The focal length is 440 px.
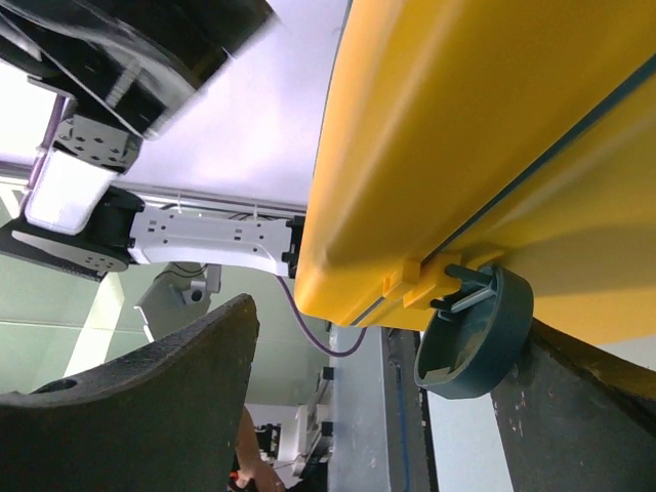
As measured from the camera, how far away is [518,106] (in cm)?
7.6

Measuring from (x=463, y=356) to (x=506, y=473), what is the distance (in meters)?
0.23

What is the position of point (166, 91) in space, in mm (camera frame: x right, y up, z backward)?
(-71, 68, -201)

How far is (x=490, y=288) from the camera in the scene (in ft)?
0.36

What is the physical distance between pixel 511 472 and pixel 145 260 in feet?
1.75

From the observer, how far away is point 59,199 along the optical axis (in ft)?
1.46

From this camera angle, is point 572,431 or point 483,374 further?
point 483,374

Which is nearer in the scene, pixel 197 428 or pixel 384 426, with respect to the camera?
pixel 197 428

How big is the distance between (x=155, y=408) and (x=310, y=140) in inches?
31.57

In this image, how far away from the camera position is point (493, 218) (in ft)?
0.35

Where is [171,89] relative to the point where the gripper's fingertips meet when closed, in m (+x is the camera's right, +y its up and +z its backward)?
(-0.079, 0.084, -0.045)

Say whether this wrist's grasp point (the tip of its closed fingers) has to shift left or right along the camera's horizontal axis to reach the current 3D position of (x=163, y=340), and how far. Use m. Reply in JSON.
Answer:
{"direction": "left", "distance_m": 0.050}

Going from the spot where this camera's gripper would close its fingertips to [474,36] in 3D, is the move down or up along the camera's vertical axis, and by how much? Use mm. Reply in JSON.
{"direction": "up", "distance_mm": 51}

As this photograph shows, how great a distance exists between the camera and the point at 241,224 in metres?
0.57

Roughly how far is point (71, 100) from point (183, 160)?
58.2 centimetres

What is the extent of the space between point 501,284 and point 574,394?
0.108ft

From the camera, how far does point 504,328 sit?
96mm

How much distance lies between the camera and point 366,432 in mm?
655

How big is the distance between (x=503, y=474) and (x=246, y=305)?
255mm

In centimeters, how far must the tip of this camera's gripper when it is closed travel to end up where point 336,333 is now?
89.5

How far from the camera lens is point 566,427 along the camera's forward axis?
0.08 m

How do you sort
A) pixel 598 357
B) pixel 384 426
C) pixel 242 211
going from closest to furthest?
1. pixel 598 357
2. pixel 384 426
3. pixel 242 211

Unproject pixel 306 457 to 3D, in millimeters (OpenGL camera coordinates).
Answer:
(-49, -511, -1067)

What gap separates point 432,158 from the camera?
0.09 m

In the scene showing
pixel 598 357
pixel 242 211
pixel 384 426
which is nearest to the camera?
pixel 598 357

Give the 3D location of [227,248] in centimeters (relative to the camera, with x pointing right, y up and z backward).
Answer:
(-12.3, -0.3, -55.7)
